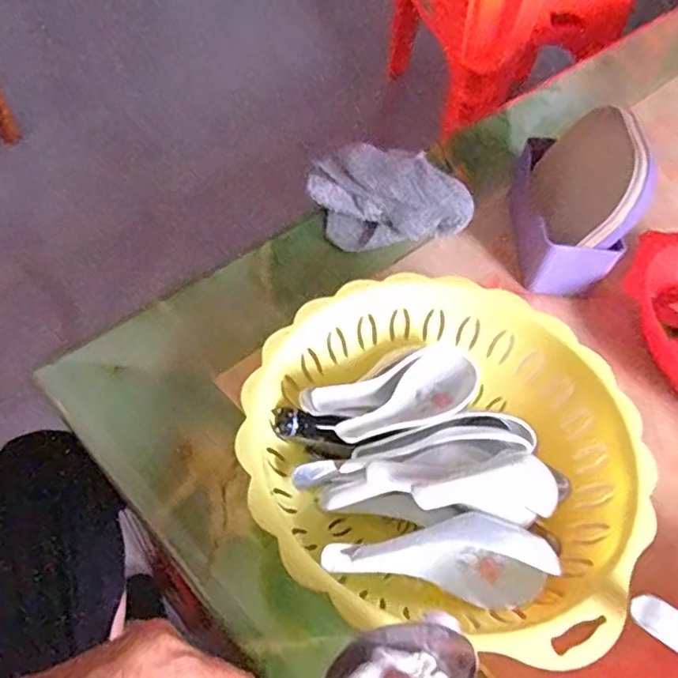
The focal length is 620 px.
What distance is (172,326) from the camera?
492 millimetres

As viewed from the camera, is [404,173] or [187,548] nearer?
[187,548]

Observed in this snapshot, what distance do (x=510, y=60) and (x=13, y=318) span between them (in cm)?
119.2

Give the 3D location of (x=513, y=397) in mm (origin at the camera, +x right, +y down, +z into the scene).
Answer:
(131, 44, 468)

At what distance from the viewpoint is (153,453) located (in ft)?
1.43

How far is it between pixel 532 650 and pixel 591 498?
0.12 metres

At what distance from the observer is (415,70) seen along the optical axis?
154.2cm

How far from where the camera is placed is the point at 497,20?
1113 millimetres

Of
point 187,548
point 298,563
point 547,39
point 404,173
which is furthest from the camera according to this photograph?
point 547,39

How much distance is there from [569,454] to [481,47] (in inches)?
37.39

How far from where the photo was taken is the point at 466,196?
0.54m

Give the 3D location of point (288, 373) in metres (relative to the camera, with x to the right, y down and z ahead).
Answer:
(-0.034, 0.023, 0.423)

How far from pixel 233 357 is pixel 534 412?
23.2 cm

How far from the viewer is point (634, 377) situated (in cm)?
50.4

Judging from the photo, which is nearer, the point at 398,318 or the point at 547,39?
the point at 398,318

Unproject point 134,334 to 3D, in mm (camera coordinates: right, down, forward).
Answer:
(-159, -3, 486)

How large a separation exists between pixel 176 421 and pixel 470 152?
0.43 m

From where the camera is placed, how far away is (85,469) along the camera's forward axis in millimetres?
553

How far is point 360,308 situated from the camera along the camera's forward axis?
451mm

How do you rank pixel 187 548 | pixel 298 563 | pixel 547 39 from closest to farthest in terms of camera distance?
pixel 298 563
pixel 187 548
pixel 547 39

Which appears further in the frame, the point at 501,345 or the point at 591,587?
the point at 501,345

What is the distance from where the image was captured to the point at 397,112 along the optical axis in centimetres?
160.4

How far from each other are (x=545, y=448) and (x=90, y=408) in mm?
328
